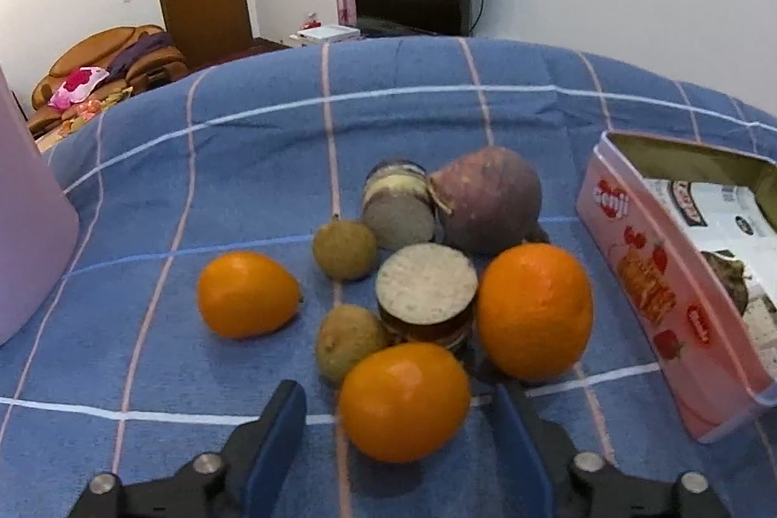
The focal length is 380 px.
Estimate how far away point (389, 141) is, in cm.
20.3
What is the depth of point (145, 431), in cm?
11.5
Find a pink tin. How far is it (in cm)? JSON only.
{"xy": [643, 185], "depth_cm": 13.4}
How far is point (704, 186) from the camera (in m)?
0.198
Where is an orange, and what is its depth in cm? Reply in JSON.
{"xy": [535, 295], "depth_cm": 11.1}
